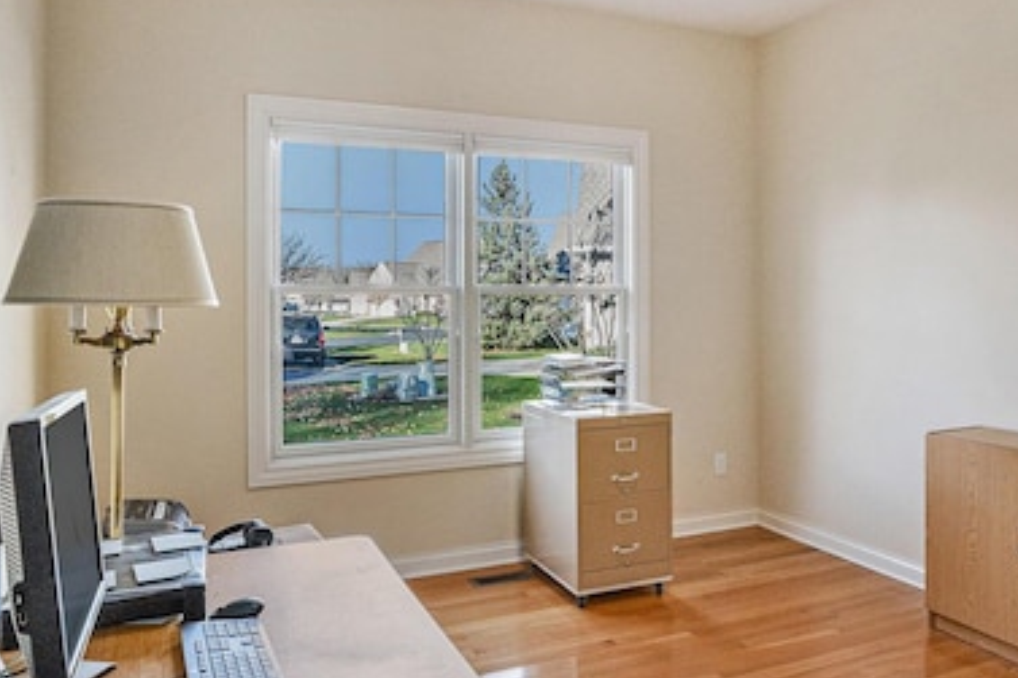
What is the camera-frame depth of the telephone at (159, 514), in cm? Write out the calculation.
Edge pixels: (123, 521), (193, 521)
True size across the view ≈ 23.9 cm
Size in the image = 193 − 123 = 70 px
Focal length ≈ 870 px
Distance = focal length × true size ÷ size in the image = 870 × 23.9 ÷ 70 = 297.0 cm
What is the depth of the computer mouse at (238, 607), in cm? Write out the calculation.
Edge pixels: (213, 611), (265, 609)
True size across the view ≈ 9.4 cm
Size in the image = √((265 − 213)² + (611 − 609)²) = 52 px
Distance = focal length × true size ÷ size in the image = 870 × 9.4 ÷ 52 = 157.3 cm
